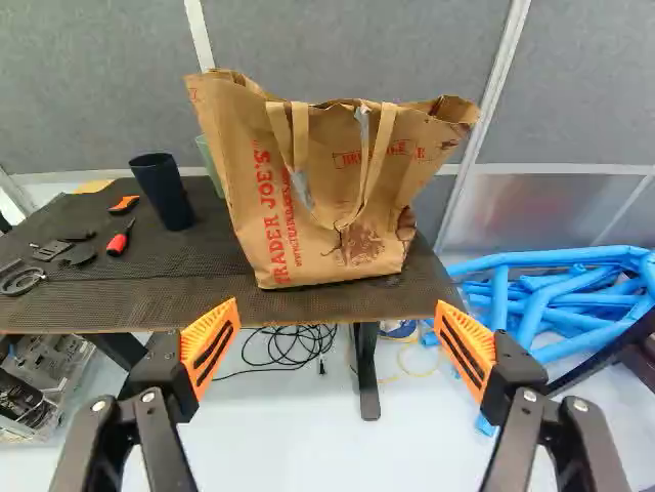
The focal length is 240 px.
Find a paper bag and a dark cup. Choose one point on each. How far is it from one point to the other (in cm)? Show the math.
Paper bag: pixel (321, 179), depth: about 39.1 cm
Dark cup: pixel (156, 171), depth: about 51.0 cm
Offset in the image plane: about 36.1 cm
Depth offset = 51.0 - 39.1 = 11.9 cm
Straight-line distance = sqrt(offset in the image plane^2 + depth offset^2) = sqrt(36.1^2 + 11.9^2) = 38.0 cm
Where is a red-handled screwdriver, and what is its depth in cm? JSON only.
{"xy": [119, 241], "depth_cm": 54.4}
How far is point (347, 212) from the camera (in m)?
0.419
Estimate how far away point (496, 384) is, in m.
0.112
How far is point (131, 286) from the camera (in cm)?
46.8
